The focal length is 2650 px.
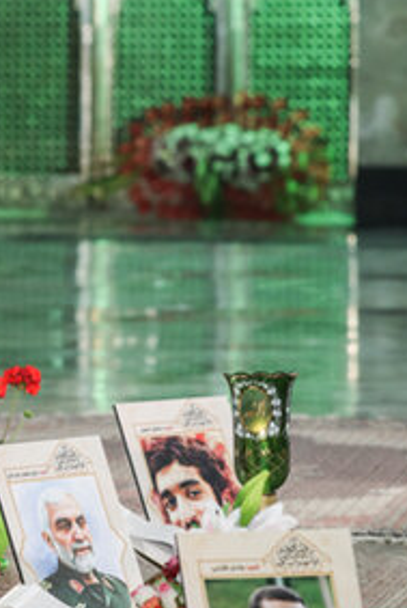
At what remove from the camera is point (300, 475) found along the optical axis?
24.6 feet

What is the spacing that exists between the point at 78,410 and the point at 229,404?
11.1ft

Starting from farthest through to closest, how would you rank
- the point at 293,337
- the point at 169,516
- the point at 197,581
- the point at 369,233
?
the point at 369,233
the point at 293,337
the point at 169,516
the point at 197,581

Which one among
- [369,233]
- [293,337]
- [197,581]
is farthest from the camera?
[369,233]

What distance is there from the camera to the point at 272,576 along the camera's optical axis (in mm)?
4262

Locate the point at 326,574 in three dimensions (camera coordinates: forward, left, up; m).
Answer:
(4.29, -0.20, -0.44)

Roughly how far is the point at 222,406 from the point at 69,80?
587 inches

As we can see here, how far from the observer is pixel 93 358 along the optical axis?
33.1 feet

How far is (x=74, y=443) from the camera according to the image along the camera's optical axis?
4.97 m

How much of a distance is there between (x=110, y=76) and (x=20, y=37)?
0.75 m

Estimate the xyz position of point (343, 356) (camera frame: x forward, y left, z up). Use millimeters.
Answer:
(10433, -551, -208)

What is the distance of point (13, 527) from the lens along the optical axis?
4.84 meters

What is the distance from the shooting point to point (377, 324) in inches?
458

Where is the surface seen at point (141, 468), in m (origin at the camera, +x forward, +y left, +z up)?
(5.09, 0.12, -0.32)

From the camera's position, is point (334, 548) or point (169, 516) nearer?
point (334, 548)

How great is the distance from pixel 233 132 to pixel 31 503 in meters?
13.5

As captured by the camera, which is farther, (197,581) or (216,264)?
(216,264)

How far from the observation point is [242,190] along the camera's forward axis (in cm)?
1856

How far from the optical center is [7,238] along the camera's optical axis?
16914mm

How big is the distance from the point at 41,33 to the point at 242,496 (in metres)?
15.6

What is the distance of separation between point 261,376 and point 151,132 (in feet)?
46.6

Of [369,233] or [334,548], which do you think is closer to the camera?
[334,548]

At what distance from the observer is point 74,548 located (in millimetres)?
4916
